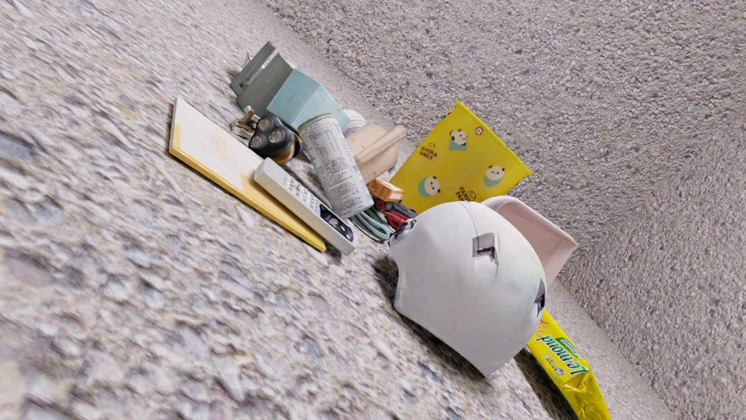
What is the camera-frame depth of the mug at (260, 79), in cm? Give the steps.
Edge pixels: (286, 59), (242, 109)
True span across the line of sight ~ 10.7 cm
Span in pixels = sqrt((286 - 242)**2 + (109 - 59)**2) = 67 px
Focal length ~ 530 px
Distance = focal length * true span / span in pixels = 530 * 10.7 / 67 = 84.6 cm
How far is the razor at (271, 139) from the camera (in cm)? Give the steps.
Edge pixels: (256, 122), (297, 154)
True span across the line of sight ~ 7.5 cm
Span in pixels = sqrt((297 - 256)**2 + (154 - 122)**2) = 52 px
Distance = focal length * true span / span in pixels = 530 * 7.5 / 52 = 76.4 cm
